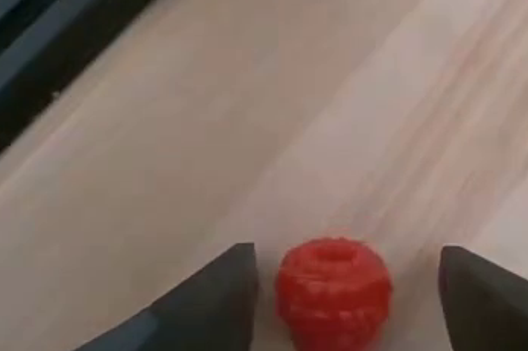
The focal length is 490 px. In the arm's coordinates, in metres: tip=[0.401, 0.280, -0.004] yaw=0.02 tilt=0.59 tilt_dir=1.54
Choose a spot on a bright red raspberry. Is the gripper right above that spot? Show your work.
Bright red raspberry: at (335, 301)
Where the gripper would land: (349, 282)
Gap right in the picture ≈ -0.004 m
Gap up in the picture ≈ -0.004 m
Picture right, in the arm's axes = (cos(yaw), sin(yaw)) = (cos(0.02), sin(0.02)) = (1.000, 0.020)
Picture up, in the arm's axes = (-sin(yaw), cos(yaw)) = (-0.020, 1.000)
Move = gap right × picture right + gap up × picture up = -0.004 × (1.000, 0.020) + (-0.004) × (-0.020, 1.000) = (-0.004, -0.004) m
Goal = tip + move = (0.401, 0.280) + (-0.004, -0.004) = (0.397, 0.276) m
Distance to move = √((-0.004)² + (-0.004)²) = 0.006 m
Lined up (within 0.02 m)? 0.006 < 0.02, so yes
